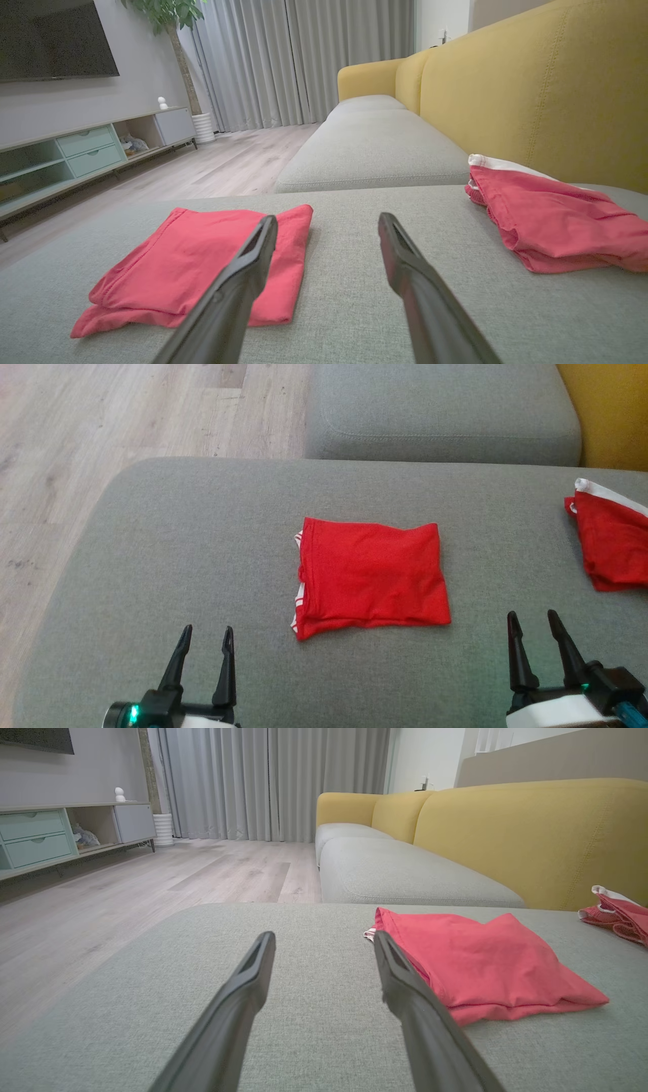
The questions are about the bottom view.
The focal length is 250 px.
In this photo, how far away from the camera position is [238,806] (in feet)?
11.069

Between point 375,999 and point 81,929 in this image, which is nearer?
point 375,999

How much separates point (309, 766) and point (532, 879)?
326.3 centimetres

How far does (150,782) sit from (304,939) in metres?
3.352

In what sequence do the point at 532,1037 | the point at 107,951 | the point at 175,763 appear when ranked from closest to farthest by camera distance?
1. the point at 532,1037
2. the point at 107,951
3. the point at 175,763

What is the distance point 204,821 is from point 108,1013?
3809 millimetres

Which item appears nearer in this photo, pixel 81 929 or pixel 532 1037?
pixel 532 1037

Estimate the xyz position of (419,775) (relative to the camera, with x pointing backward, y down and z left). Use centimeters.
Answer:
(-224.1, -134.6, -88.1)

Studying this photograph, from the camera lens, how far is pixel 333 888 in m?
0.830

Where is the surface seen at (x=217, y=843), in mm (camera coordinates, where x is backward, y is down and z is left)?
(-3200, -1012, 1375)

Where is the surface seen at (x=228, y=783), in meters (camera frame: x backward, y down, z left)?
(-3.248, -1.825, 1.265)

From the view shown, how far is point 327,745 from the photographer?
315.0 centimetres

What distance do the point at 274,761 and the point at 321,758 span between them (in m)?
0.609

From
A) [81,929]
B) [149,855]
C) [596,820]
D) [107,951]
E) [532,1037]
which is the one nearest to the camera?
[532,1037]

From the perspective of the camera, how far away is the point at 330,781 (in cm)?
332.3

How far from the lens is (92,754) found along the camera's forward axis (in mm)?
2042

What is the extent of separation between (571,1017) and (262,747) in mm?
3840

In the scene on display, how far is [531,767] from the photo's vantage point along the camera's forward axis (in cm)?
106.8

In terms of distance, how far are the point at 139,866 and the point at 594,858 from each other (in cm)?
266.4

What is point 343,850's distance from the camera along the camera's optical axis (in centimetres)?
114.4

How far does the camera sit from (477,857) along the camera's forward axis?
0.981m

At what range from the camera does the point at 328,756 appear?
3198mm

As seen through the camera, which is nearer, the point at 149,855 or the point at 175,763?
the point at 149,855
